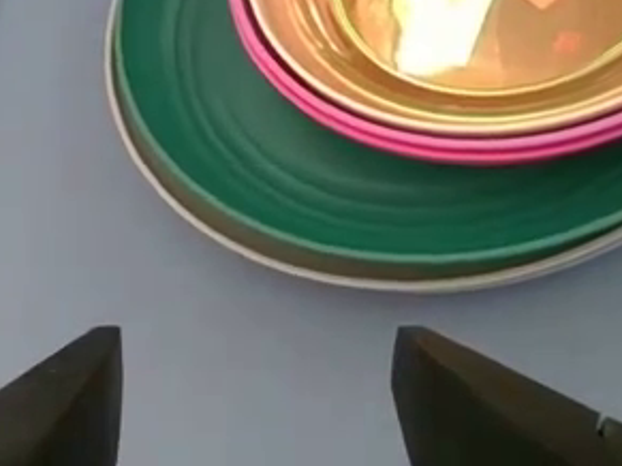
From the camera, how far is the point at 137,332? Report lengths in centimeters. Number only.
28.8
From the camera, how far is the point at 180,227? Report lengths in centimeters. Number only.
30.2
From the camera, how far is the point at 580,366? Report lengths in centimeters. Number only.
25.0
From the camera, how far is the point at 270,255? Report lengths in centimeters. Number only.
25.7
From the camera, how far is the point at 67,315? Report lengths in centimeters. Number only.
29.8
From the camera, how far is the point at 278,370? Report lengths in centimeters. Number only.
27.0
